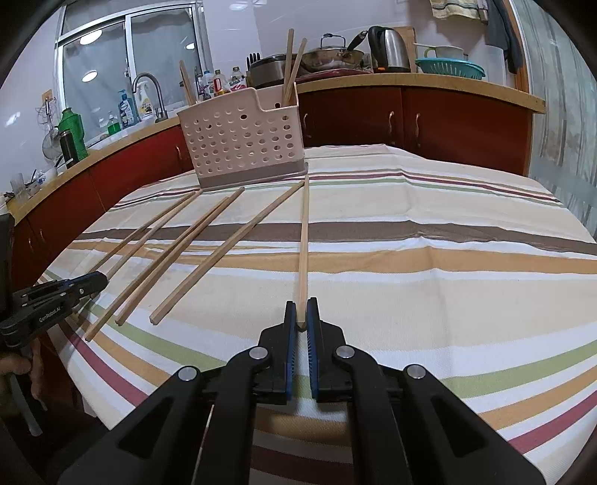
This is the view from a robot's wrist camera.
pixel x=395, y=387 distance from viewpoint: 6.5 centimeters
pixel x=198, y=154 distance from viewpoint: 31.7 centimeters
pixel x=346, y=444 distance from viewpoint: 7.0 centimeters
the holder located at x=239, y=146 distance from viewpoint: 30.6 centimeters
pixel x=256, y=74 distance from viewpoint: 92.0 centimeters
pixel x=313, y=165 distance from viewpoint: 36.5 centimeters
